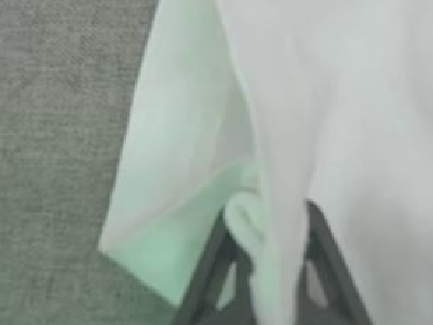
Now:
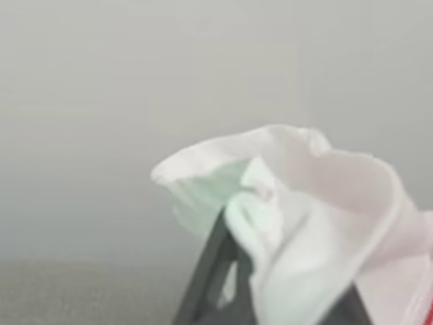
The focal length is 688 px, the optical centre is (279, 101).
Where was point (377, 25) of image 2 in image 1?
out of view
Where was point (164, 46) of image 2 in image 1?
out of view
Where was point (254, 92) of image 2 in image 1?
out of view
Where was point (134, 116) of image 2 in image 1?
out of view
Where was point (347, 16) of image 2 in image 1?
out of view
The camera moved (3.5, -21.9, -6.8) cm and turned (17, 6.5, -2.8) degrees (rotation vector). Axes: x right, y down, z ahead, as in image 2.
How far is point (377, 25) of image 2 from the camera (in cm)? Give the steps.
In image 1: out of view, so can't triangulate
Estimated depth ≈ 50.8 cm
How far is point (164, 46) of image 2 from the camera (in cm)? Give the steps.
In image 1: out of view, so can't triangulate
Estimated depth ≈ 50.9 cm
